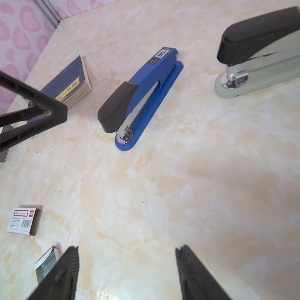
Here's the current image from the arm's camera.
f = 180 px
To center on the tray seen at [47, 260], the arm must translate left.
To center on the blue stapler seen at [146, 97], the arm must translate right.
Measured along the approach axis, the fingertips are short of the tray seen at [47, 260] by 10.0 cm.
